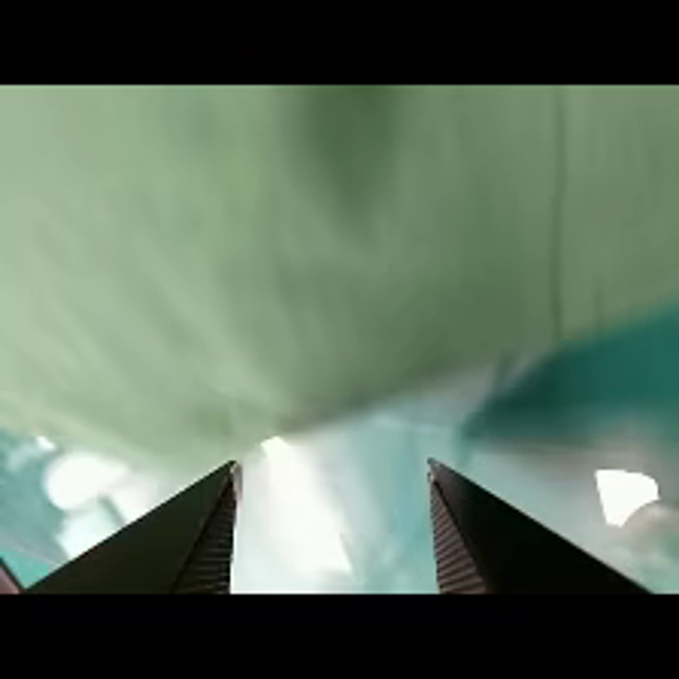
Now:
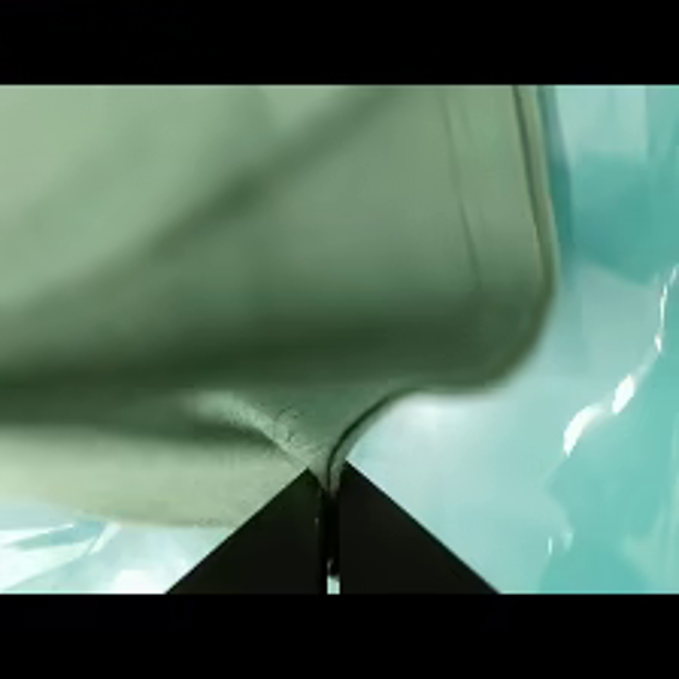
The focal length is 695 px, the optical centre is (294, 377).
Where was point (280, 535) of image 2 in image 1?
on the gripper
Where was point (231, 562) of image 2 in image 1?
on the gripper
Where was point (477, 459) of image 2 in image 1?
out of view
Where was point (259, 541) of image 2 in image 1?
on the gripper
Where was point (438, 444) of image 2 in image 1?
out of view
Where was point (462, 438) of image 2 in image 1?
out of view
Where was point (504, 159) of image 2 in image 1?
out of view
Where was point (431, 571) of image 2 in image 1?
on the gripper
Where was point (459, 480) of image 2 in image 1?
out of view
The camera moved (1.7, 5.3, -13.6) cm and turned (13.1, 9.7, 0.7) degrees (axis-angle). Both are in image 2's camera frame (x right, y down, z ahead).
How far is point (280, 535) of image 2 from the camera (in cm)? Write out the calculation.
In image 1: it moves with the camera, so can't triangulate
Estimated depth: about 12.3 cm
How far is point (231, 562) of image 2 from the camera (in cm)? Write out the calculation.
In image 1: it moves with the camera, so can't triangulate
Estimated depth: about 11.3 cm
